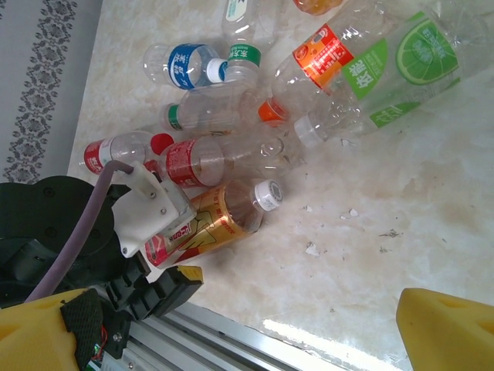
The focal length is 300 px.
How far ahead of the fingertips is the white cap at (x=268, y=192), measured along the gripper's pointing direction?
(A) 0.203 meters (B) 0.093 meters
A
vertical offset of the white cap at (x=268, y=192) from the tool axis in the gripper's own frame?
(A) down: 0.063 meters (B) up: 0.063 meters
A
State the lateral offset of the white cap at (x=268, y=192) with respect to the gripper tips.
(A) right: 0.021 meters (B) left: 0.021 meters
A
